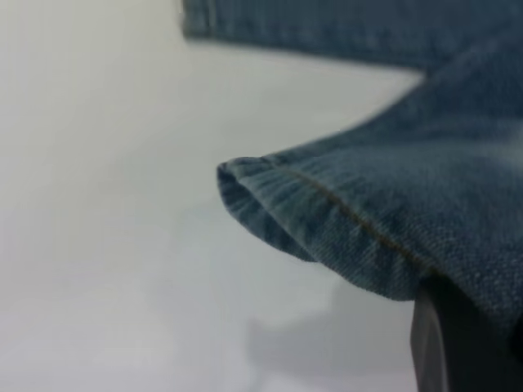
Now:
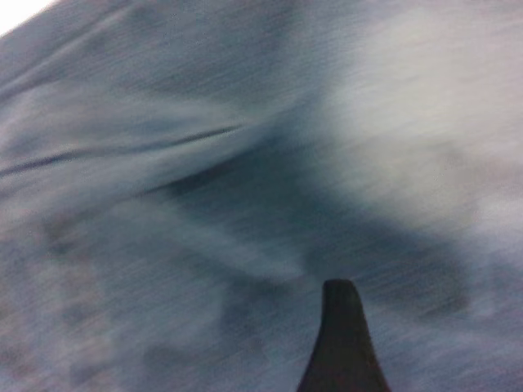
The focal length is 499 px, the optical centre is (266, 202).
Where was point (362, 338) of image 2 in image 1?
on the gripper
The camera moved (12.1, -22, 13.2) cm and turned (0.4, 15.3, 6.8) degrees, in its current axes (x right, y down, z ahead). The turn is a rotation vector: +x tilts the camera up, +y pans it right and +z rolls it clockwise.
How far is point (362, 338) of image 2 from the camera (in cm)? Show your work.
Same point in image 1: it moves with the camera, so can't triangulate
Depth by eye ~ 9.7 cm
